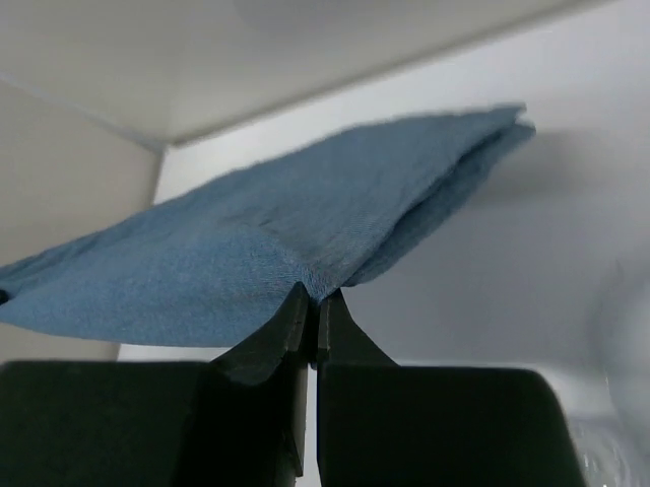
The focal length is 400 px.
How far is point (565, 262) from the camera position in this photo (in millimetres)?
363

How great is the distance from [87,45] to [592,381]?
0.726 m

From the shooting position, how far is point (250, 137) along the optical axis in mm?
697

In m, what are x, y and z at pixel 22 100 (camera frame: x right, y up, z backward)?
(-0.548, 0.246, -0.694)

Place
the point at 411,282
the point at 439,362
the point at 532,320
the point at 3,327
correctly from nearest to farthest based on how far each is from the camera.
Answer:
the point at 532,320 < the point at 439,362 < the point at 411,282 < the point at 3,327

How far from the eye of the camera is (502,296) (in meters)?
0.386

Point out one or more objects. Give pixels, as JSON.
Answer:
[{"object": "cloth", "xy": [263, 244]}]

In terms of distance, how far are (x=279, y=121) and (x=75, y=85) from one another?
1.154ft

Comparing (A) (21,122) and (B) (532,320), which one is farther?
(A) (21,122)

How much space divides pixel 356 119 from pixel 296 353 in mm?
517

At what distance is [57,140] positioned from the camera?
0.733 m

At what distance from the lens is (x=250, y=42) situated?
526 mm

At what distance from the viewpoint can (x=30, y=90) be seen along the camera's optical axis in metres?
0.698

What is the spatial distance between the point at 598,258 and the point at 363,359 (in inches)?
13.94

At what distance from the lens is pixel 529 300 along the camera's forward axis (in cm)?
37.1

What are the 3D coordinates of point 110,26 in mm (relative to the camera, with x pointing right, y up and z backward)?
(-295, 282, -519)

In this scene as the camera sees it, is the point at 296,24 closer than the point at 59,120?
Yes

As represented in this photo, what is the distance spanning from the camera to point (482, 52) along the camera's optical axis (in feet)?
1.547
